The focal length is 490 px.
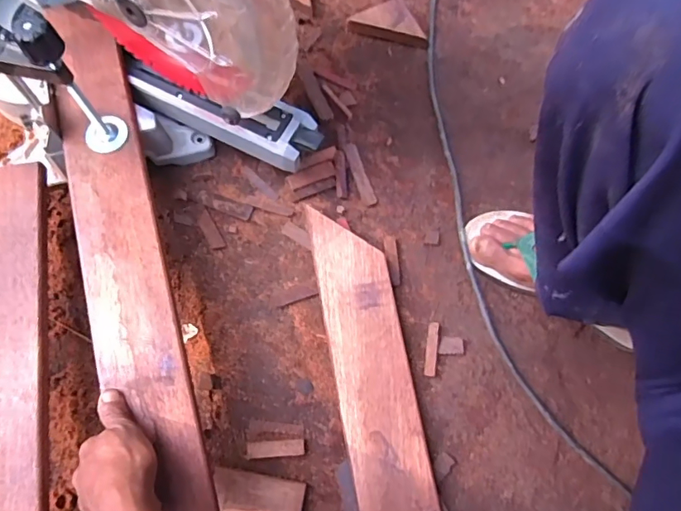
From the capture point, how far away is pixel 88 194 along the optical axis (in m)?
0.528

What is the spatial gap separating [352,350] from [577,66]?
38.3 cm

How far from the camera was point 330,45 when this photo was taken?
0.736 meters

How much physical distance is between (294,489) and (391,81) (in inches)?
21.94

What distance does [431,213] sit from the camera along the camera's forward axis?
0.662 metres

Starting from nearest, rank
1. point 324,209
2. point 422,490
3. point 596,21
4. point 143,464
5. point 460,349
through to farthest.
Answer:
point 596,21 < point 143,464 < point 422,490 < point 460,349 < point 324,209

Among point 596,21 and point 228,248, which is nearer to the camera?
point 596,21

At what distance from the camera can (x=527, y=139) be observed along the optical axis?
2.241 feet

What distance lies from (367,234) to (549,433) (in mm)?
317

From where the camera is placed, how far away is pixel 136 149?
1.827 ft

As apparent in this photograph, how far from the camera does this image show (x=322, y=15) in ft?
2.482

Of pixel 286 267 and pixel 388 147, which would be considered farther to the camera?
pixel 388 147

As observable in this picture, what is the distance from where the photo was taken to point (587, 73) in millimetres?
269

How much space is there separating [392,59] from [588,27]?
48.2 centimetres

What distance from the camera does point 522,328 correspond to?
0.612m

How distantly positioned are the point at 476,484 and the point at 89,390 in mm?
465

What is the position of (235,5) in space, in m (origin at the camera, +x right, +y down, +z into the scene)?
(-0.094, -0.218, 0.433)

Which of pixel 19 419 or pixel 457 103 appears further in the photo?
pixel 457 103

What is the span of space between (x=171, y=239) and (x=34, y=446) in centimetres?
28.1

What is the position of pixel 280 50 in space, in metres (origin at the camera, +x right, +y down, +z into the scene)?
(-0.059, -0.194, 0.473)

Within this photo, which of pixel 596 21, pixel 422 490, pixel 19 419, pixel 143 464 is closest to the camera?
pixel 596 21

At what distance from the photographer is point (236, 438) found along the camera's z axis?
1.814 ft

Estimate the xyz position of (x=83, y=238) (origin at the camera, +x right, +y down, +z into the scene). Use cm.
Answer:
(-28.3, -1.8, 51.3)
